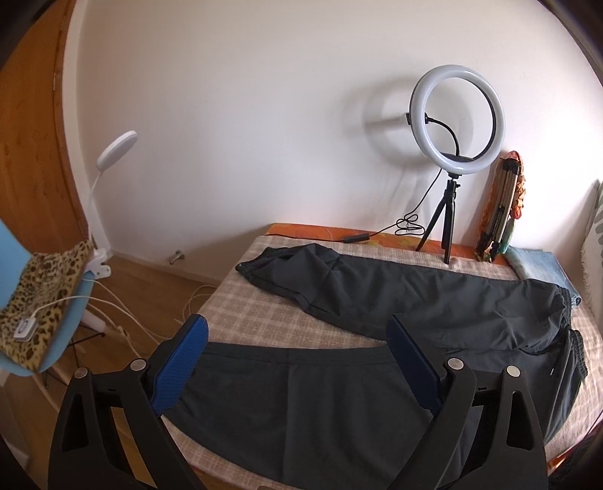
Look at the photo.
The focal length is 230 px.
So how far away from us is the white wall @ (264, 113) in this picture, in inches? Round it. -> 22
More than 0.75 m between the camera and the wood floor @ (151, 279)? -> Yes.
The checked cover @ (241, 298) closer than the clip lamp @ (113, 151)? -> No.
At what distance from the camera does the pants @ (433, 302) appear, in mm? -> 393
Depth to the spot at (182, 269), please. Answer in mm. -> 1029
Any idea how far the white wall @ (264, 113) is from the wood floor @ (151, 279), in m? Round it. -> 0.98
